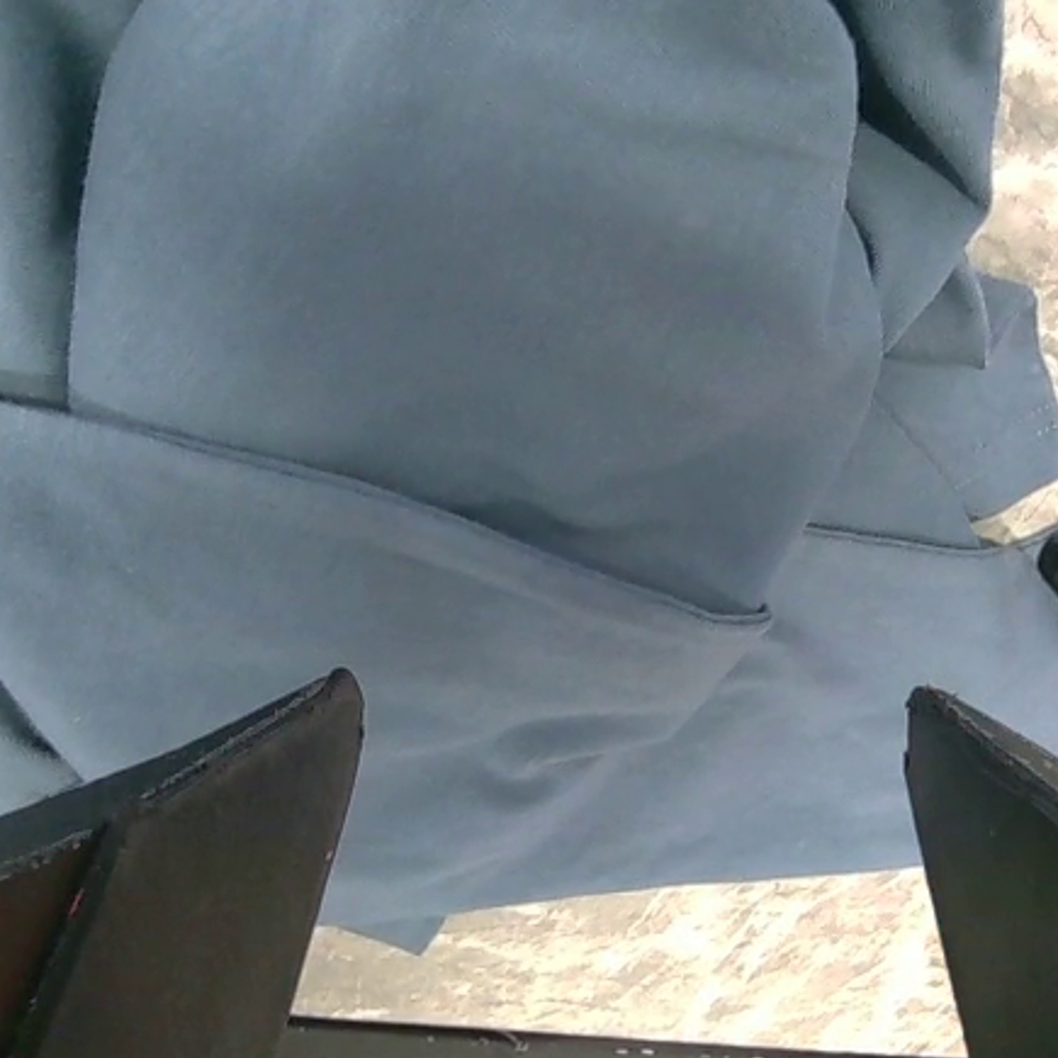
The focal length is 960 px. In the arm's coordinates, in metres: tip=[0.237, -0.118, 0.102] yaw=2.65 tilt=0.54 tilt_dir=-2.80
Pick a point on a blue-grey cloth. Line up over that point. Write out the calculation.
Blue-grey cloth: at (543, 366)
Where the gripper would land: (556, 582)
Error right in the picture ≈ -0.002 m
Error up in the picture ≈ 0.043 m
Picture right, in the arm's axes = (cos(yaw), sin(yaw)) = (cos(2.65), sin(2.65)) = (-0.882, 0.472)
Picture up, in the arm's axes = (-sin(yaw), cos(yaw)) = (-0.472, -0.882)
Move = error right * picture right + error up * picture up = -0.002 * (-0.882, 0.472) + 0.043 * (-0.472, -0.882) = (-0.019, -0.039) m
New position = tip + move = (0.237, -0.118) + (-0.019, -0.039) = (0.218, -0.157) m
Length of the move = sqrt((-0.019)^2 + (-0.039)^2) = 0.043 m
Already lined up (within 0.02 m)? 0.043 >= 0.02, so no
